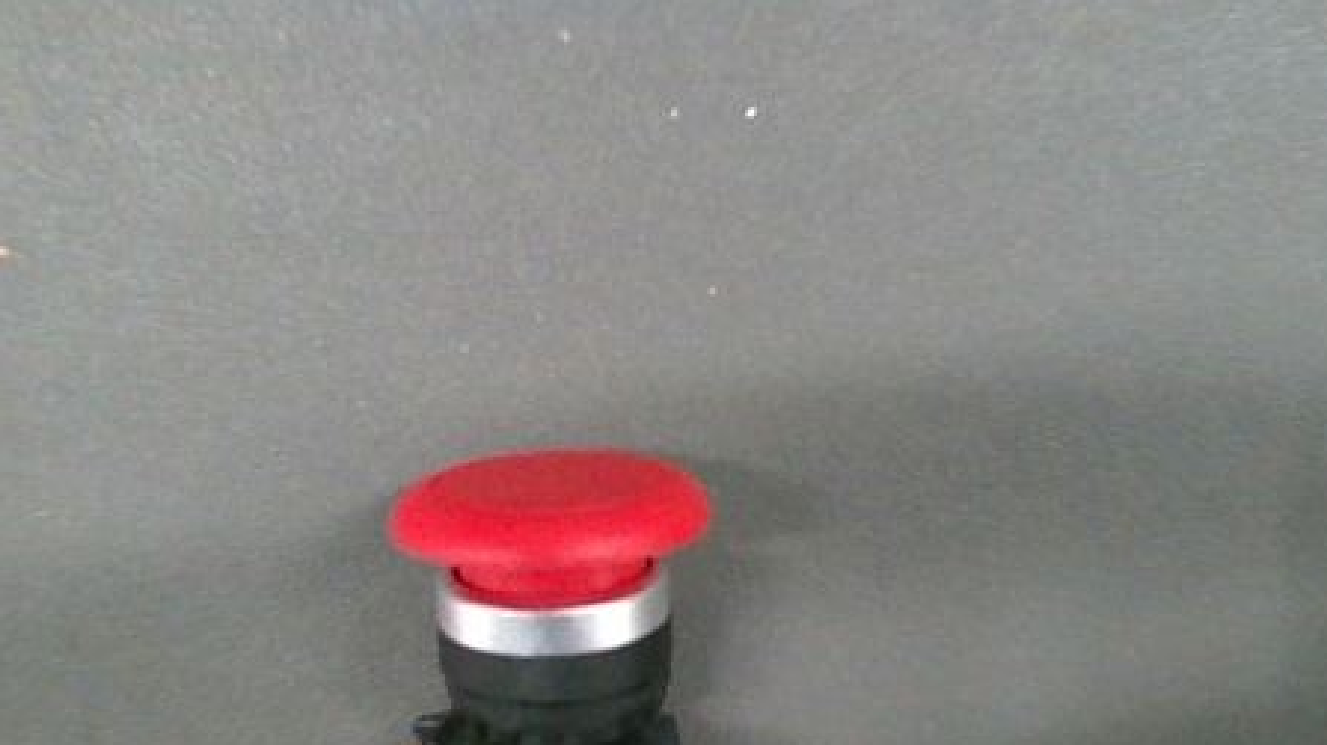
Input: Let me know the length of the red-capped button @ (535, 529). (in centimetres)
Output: 3.8 cm
